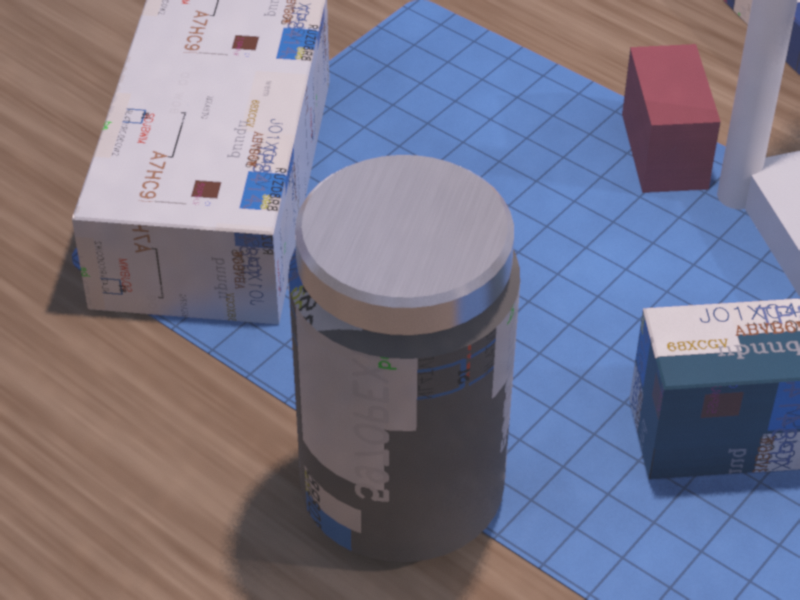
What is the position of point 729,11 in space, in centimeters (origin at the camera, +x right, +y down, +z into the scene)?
(14.6, -12.8, 77.5)

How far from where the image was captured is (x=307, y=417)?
0.54 meters

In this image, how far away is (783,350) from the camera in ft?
1.87

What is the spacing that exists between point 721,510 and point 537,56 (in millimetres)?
247

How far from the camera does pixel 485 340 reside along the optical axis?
19.64 inches

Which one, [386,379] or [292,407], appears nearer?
[386,379]

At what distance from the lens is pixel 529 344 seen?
0.64 metres

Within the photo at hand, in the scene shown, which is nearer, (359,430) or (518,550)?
(359,430)

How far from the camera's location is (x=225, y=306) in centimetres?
63.7

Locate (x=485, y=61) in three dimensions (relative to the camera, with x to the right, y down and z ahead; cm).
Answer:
(3.7, -10.2, 74.9)

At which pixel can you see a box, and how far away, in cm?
(205,160), 63.3 cm

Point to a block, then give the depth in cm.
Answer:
[670, 118], 66.9 cm

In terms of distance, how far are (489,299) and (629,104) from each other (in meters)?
0.24

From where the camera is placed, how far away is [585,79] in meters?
0.74

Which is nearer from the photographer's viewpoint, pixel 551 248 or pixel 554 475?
pixel 554 475

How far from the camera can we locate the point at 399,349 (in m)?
0.49

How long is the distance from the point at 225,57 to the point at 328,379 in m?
0.21

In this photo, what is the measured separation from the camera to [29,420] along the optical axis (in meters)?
0.61

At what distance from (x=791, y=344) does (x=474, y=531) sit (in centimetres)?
12.0
